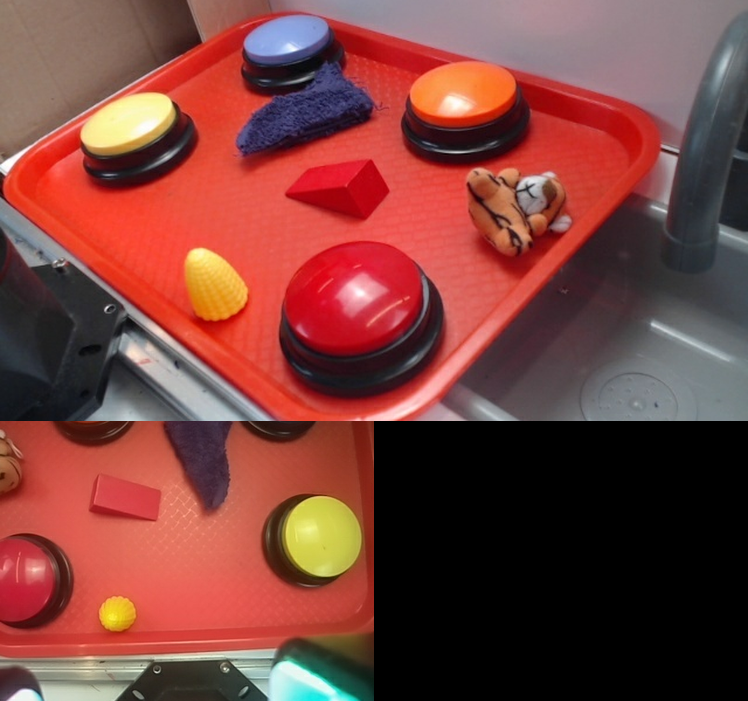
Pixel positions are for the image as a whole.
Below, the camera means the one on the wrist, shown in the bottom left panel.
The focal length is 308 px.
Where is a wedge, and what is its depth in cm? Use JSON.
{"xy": [125, 499], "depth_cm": 27.5}
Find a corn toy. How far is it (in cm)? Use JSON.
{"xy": [118, 613], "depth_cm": 26.0}
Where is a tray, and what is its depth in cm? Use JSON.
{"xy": [178, 628], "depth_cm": 28.3}
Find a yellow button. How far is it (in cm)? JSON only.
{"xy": [318, 538], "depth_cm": 25.2}
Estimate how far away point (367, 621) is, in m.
0.277
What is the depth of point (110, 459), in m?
0.290
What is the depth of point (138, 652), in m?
0.269
